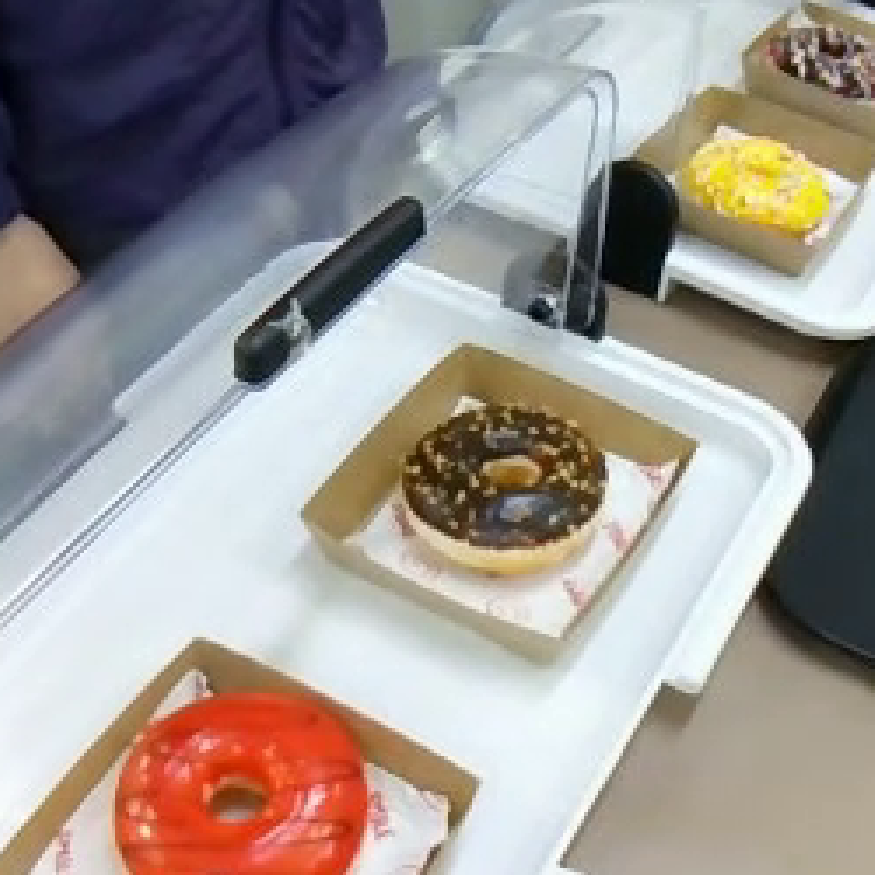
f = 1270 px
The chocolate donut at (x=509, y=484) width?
90 mm
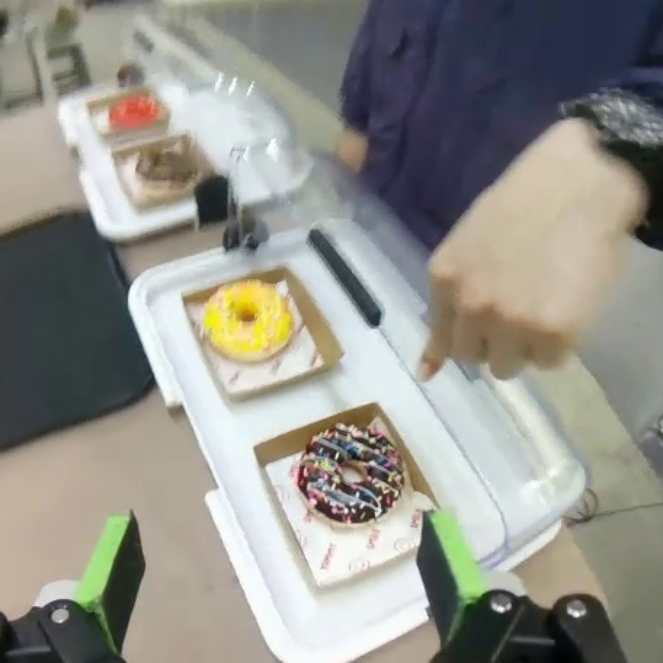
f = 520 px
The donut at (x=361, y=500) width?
93 mm
